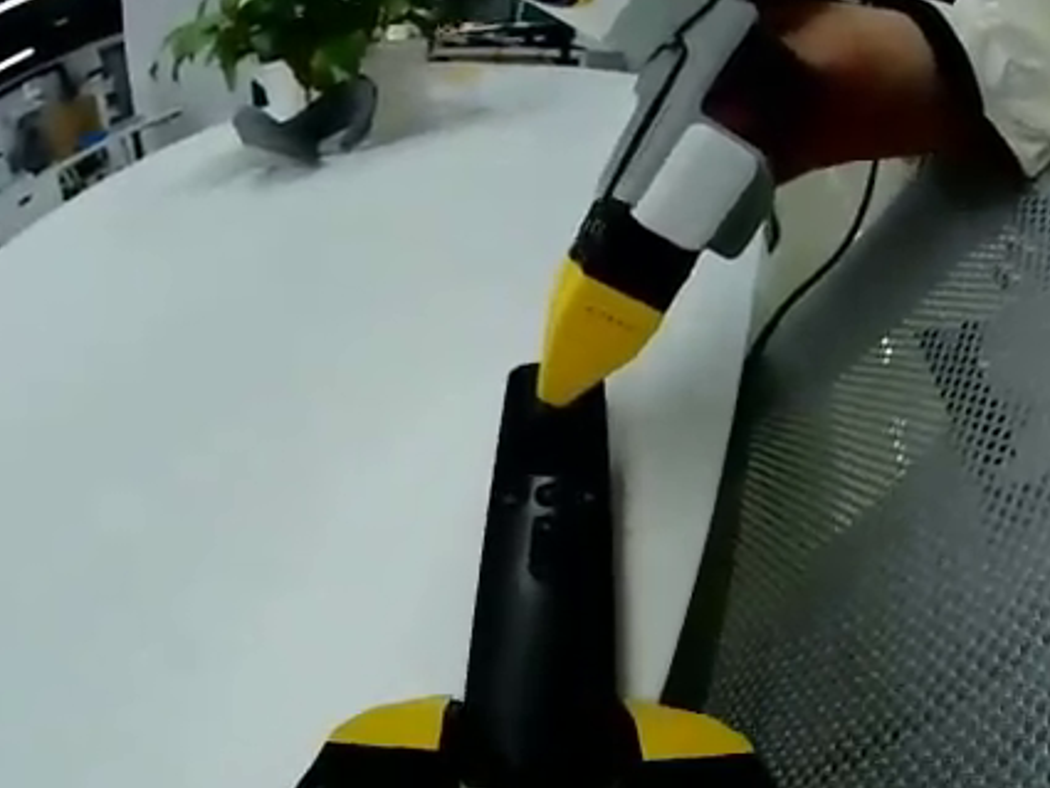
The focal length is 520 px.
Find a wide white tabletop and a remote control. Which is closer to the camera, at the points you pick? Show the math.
Wide white tabletop: pixel (174, 450), depth ≈ 18.6 cm
Remote control: pixel (537, 594), depth ≈ 12.5 cm
Depths: 12.5 < 18.6
Closer: remote control
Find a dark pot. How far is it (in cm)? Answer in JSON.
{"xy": [310, 114], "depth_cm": 48.1}
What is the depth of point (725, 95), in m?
0.092
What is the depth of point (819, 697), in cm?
11.3
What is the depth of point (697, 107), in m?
0.094
